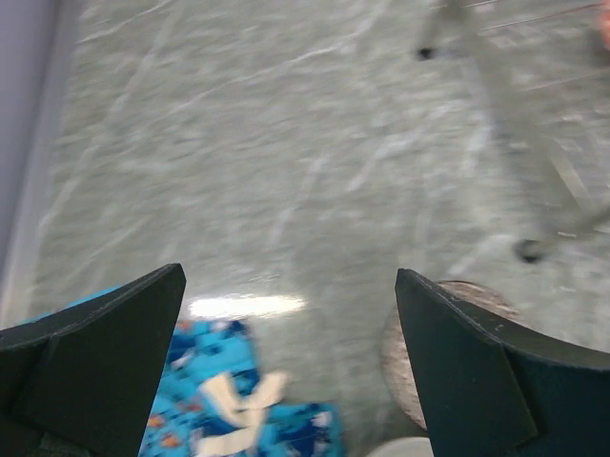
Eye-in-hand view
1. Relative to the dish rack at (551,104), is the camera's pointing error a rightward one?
no
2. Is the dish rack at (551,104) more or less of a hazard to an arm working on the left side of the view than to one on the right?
less
